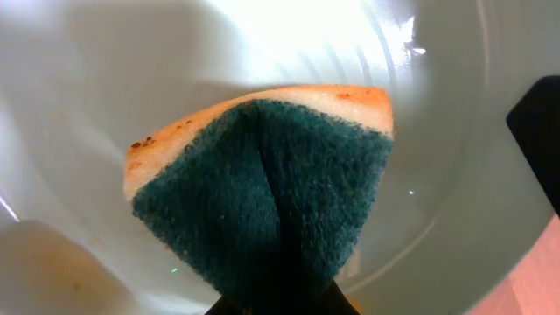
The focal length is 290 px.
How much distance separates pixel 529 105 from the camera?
0.070 m

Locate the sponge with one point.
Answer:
(262,192)

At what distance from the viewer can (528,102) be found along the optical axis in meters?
0.070
